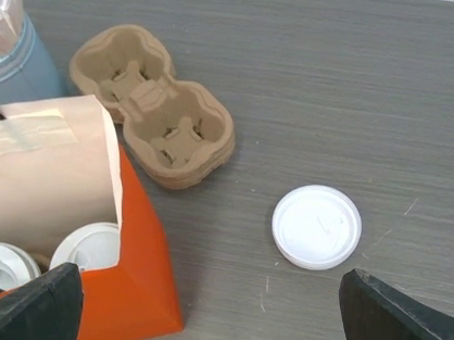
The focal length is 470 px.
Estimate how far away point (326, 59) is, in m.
0.611
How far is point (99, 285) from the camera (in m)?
0.275
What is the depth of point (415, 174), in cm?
54.4
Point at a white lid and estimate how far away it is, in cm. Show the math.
Pixel: (315, 215)
Edges: (273, 216), (358, 238)
Span in pixels = √((358 - 273)² + (238 - 216)²) = 88 px
Actual span ≈ 9.2 cm
Depth = focal length × actual span / span in pixels = 470 × 9.2 / 88 = 49.1 cm
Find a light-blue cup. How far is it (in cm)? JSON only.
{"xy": [24, 79], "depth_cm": 47.8}
